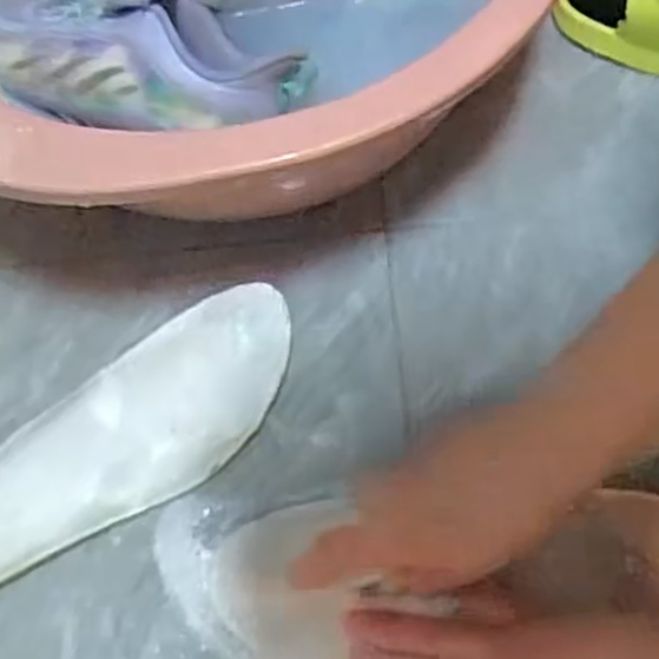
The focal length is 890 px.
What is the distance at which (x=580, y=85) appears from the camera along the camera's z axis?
0.60 meters

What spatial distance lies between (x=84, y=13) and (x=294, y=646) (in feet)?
1.18

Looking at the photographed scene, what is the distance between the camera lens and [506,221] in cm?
55.5

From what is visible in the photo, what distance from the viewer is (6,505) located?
1.623 ft

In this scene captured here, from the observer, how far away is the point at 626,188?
558 mm

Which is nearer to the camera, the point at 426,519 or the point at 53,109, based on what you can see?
the point at 426,519

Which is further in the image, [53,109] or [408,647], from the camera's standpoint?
[53,109]

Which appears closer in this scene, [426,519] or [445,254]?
[426,519]

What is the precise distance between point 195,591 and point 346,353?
14.9 centimetres

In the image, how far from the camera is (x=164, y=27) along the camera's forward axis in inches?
18.67

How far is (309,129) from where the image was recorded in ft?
1.28

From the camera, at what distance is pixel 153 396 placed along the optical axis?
0.52 meters

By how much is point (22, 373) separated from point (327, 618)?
8.78 inches

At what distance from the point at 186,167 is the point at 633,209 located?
0.30 metres

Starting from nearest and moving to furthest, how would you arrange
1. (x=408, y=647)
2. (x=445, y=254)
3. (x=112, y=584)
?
(x=408, y=647)
(x=112, y=584)
(x=445, y=254)

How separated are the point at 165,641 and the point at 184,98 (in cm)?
28.3

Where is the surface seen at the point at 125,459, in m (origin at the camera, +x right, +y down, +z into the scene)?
(-0.111, 0.068, 0.507)

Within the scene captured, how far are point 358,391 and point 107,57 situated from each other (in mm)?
235

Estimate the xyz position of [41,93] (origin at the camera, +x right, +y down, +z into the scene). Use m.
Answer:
(-0.162, -0.133, 0.490)

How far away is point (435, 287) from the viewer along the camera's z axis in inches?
21.26

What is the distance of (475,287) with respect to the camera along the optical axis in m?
0.54

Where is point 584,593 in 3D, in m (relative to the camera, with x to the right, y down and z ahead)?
(0.130, 0.132, 0.473)

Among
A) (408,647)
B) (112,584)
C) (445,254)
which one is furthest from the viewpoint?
(445,254)
